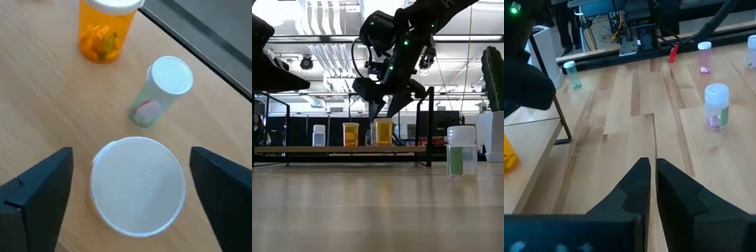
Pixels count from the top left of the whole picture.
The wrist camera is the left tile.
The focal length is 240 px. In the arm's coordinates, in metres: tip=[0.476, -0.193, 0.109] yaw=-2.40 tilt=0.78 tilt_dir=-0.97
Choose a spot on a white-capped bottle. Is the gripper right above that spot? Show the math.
White-capped bottle: at (137, 182)
Going straight down, the gripper lands at: (137, 161)
Gap right in the picture ≈ 0.000 m
Gap up in the picture ≈ -0.008 m
Picture right, in the arm's axes = (cos(yaw), sin(yaw)) = (cos(-2.40), sin(-2.40)) = (-0.737, -0.675)
Picture up, in the arm's axes = (-sin(yaw), cos(yaw)) = (0.675, -0.737)
Move = gap right × picture right + gap up × picture up = 0.000 × (-0.737, -0.675) + (-0.008) × (0.675, -0.737) = (-0.005, 0.006) m
Target = tip + move = (0.476, -0.193) + (-0.005, 0.006) = (0.471, -0.187) m
Distance to move = √((-0.005)² + 0.006²) = 0.008 m
Lined up (within 0.02 m)? 0.008 < 0.02, so yes
